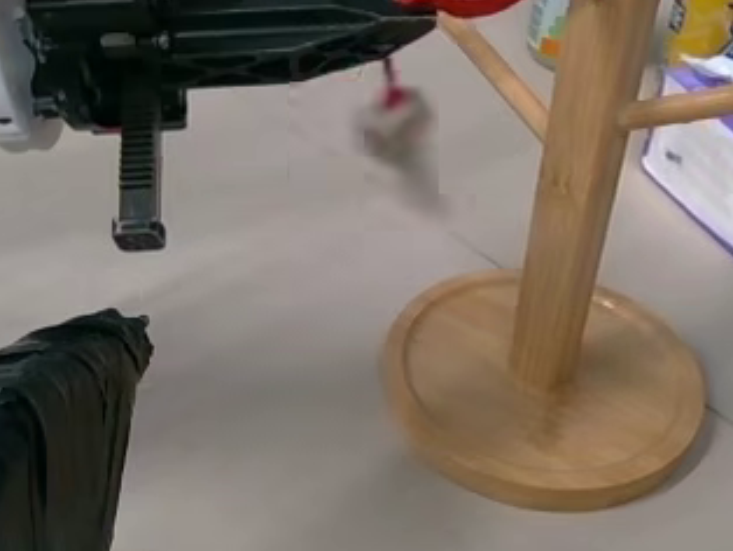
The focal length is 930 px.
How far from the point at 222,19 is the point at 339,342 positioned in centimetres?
18.0

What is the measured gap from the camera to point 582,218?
307 millimetres

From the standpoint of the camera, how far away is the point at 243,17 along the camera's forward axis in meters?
0.230

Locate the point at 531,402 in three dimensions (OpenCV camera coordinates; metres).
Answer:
(0.061, 0.047, 0.343)

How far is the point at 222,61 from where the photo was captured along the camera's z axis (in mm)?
236

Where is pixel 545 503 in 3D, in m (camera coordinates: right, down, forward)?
(0.061, 0.078, 0.317)

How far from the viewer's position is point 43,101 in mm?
232

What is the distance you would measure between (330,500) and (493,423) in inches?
2.57

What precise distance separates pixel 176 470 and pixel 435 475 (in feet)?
0.303

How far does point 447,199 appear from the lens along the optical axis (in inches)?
18.35

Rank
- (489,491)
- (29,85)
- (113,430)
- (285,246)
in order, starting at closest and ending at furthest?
(113,430), (29,85), (489,491), (285,246)

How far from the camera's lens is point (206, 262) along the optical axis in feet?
1.367

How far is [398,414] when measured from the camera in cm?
34.4

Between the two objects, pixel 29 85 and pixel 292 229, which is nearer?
pixel 29 85

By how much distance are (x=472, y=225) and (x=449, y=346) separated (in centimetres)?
10.2

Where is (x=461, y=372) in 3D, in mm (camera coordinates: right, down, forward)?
(36, 37, 355)

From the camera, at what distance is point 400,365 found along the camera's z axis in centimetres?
35.6

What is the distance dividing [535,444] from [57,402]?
0.271 meters

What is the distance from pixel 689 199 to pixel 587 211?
0.579 ft

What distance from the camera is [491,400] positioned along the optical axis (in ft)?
1.128

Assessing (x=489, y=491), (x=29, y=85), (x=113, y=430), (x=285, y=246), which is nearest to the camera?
(x=113, y=430)

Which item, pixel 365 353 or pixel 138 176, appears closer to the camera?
pixel 138 176

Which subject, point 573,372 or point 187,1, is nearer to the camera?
point 187,1
